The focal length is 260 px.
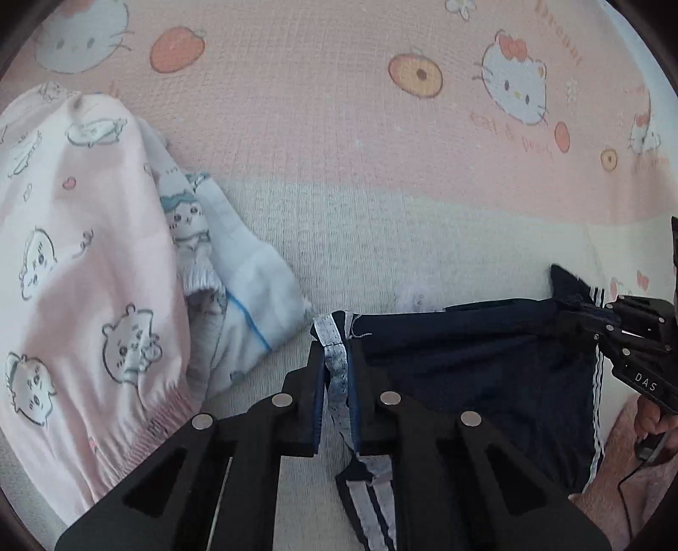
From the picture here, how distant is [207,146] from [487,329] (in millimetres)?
243

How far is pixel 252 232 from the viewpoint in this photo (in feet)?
0.525

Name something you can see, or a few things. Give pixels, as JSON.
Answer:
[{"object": "navy shorts", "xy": [466, 373]}, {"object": "pale blue garment", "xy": [242, 288]}]

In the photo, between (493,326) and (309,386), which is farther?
(493,326)

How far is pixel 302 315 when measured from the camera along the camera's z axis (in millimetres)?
149

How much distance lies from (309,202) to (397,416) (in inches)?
5.64

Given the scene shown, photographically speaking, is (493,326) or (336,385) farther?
(493,326)

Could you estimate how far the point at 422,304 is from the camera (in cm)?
17.8

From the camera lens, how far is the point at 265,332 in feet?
0.452

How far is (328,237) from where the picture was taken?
0.558 ft

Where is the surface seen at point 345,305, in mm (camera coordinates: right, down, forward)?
(6, 14, 166)

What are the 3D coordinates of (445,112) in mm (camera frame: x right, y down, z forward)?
(118, -182, 217)

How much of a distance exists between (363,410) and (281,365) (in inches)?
3.50

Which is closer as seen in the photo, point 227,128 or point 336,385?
point 336,385

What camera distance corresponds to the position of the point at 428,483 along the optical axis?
46 mm

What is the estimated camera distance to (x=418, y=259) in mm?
182

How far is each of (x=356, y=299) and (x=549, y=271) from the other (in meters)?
0.235

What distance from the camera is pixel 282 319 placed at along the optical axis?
0.469ft
